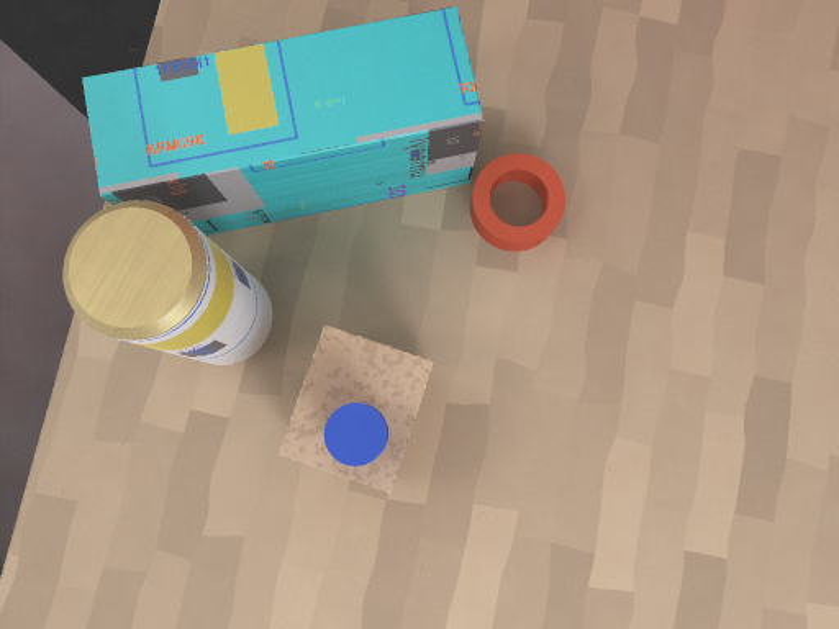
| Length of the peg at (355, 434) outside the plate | 2 cm |
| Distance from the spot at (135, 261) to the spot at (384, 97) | 13 cm |
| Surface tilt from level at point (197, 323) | 90° |
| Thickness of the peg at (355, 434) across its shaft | 3 cm |
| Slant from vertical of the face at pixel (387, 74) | 90° |
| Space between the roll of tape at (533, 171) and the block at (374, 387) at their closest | 8 cm |
